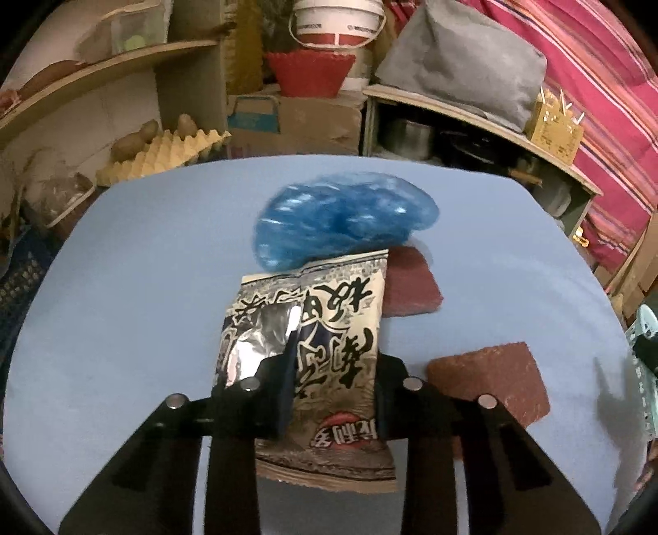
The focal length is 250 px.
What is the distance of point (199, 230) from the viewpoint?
207 mm

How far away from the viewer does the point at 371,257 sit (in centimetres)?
12.6

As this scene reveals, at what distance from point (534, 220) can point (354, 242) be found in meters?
0.311

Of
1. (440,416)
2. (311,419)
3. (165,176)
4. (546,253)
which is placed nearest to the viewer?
(440,416)

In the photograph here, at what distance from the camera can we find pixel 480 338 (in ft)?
0.497

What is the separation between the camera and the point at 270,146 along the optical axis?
57.0cm

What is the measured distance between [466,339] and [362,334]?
0.318ft

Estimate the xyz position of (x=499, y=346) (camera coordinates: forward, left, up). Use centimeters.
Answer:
(13.4, -11.3, -5.0)

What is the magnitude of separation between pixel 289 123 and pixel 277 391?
0.592m

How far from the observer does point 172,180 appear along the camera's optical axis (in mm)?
268

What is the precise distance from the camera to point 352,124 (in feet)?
1.558

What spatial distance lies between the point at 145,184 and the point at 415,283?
352mm

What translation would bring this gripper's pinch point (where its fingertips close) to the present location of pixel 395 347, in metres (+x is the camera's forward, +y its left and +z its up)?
(0.017, -0.041, -0.012)

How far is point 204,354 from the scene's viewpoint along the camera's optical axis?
13.5 cm

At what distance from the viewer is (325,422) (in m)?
0.081

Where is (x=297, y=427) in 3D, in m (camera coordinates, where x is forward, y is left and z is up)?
(0.083, 0.012, -0.060)

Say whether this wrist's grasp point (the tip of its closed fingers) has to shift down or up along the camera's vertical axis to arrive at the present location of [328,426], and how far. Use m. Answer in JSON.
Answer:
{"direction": "down", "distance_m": 0.022}

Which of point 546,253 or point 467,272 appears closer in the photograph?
point 467,272

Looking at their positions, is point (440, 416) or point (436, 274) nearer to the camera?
point (440, 416)

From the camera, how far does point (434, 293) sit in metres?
0.163

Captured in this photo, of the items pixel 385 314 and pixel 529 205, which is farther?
pixel 529 205

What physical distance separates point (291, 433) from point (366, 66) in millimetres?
922

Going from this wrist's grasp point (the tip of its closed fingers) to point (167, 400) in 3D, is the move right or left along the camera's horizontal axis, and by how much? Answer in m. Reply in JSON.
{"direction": "left", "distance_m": 0.053}

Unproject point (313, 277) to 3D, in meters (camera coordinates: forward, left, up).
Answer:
(0.131, 0.008, -0.003)

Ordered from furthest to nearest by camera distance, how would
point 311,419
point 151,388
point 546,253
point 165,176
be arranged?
point 165,176
point 546,253
point 151,388
point 311,419

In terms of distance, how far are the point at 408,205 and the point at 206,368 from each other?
5.85 inches

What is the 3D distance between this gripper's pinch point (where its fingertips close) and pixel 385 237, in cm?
6.4
